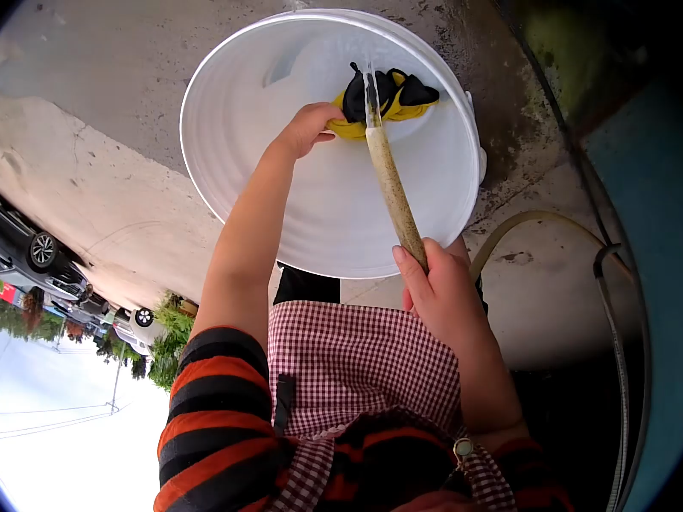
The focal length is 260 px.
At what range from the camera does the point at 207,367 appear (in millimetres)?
158

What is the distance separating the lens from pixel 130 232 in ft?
4.796

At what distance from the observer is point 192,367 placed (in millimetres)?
160

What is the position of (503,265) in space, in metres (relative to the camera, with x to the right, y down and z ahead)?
(0.580, 0.030, 0.805)

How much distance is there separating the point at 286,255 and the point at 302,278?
0.453 ft

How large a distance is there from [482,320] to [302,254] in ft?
0.761

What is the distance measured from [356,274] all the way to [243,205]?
6.22 inches

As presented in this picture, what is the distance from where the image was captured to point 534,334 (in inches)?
69.48

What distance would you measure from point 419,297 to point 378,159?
0.427 ft

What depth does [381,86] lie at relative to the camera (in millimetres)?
395

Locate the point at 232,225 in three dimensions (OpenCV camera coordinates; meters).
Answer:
(-0.114, -0.033, 0.258)

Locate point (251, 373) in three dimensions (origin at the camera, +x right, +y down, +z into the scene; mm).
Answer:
(-67, 88, 174)

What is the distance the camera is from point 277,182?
292 millimetres

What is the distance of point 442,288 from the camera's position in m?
0.214

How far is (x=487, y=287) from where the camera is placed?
951mm

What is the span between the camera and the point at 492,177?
53.1cm
